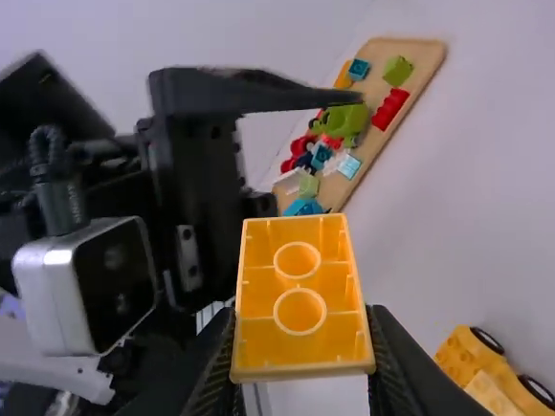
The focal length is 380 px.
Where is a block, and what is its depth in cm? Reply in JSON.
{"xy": [306, 265], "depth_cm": 10.9}
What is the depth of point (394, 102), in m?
0.534
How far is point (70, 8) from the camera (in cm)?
68.8
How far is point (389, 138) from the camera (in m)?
0.544
